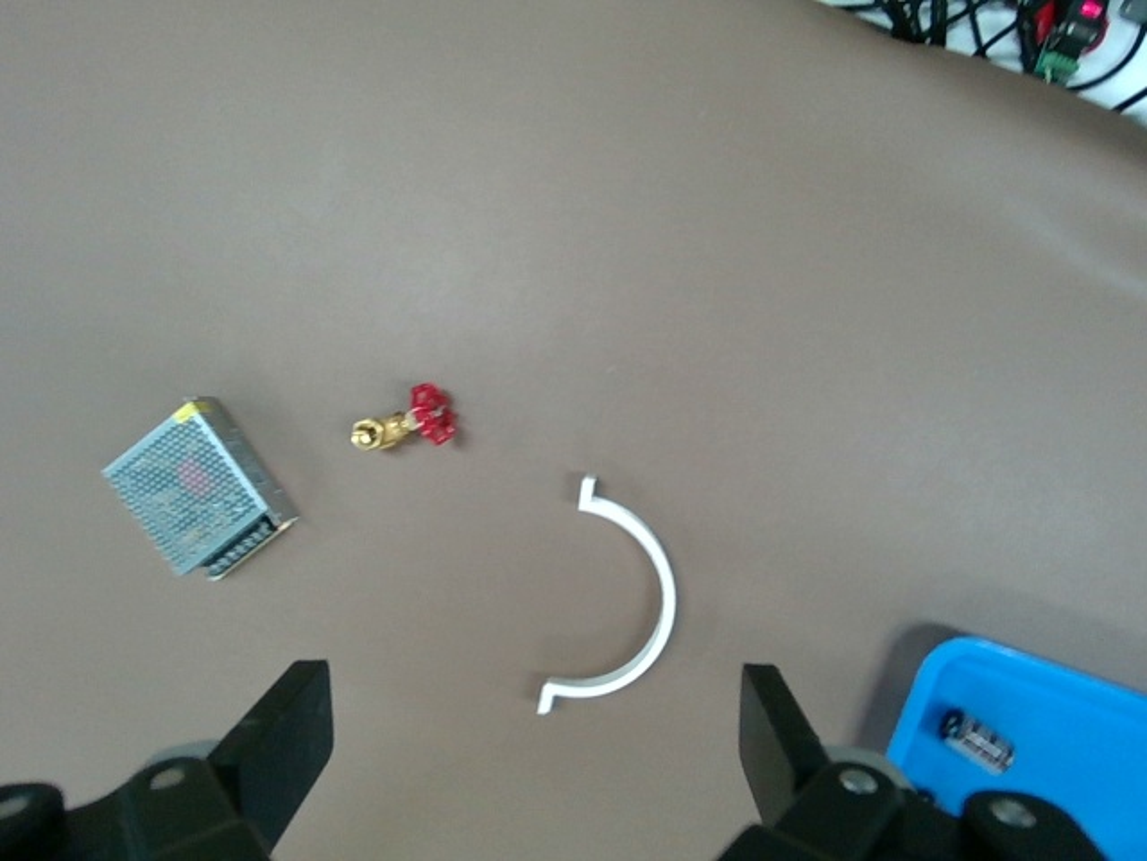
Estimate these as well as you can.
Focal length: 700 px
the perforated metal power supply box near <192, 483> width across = 11.0 cm
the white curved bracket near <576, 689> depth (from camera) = 56.6 cm
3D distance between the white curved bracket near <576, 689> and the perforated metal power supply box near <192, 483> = 36.0 cm
